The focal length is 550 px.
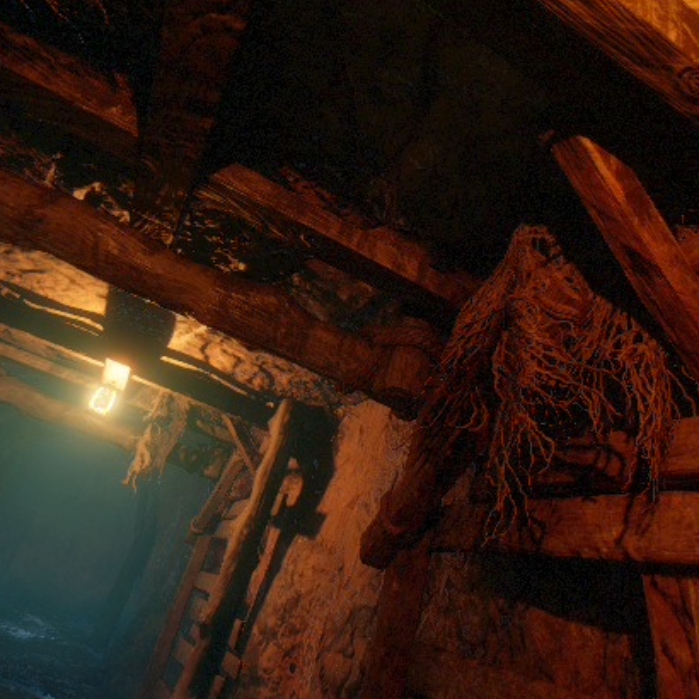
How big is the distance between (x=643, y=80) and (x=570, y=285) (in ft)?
3.55

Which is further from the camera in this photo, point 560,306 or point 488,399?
point 488,399

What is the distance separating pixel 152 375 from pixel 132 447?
2537 mm

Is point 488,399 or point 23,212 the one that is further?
point 23,212

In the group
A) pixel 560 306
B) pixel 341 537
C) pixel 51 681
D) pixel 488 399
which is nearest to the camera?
pixel 560 306

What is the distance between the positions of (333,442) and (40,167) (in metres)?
4.40

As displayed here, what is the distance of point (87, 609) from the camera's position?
66.3 ft

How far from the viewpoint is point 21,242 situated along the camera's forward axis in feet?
10.3

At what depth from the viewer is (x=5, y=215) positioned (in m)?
3.02

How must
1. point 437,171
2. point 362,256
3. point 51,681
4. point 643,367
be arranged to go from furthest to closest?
point 51,681 > point 362,256 > point 437,171 > point 643,367

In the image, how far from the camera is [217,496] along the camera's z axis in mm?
8327

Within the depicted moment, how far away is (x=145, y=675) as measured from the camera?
7.99 meters

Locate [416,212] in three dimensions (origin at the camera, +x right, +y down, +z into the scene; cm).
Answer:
(43, -86, 329)

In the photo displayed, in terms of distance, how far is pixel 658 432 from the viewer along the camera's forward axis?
199cm

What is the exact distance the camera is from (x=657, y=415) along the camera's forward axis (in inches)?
78.8

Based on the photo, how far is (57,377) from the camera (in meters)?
8.22

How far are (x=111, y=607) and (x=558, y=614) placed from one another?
1599 centimetres

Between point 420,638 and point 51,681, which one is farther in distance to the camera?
point 51,681

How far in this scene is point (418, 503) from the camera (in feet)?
9.95

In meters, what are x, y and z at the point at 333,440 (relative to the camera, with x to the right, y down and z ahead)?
(-0.17, 1.09, 6.91)

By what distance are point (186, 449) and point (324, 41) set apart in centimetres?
782

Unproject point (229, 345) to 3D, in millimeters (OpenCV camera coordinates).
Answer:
(-1253, -77, 5918)

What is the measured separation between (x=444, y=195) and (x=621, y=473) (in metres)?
1.74
